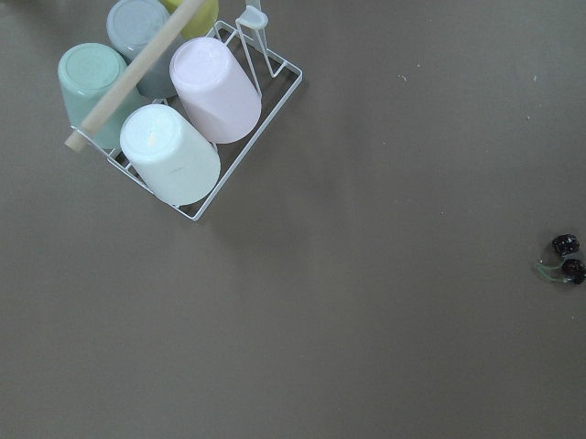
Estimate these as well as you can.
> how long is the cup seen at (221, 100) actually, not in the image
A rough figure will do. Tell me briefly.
Best guess, 100 mm.
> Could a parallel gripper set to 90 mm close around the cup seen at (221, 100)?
Yes.
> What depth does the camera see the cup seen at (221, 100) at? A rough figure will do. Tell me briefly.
380 mm, roughly.
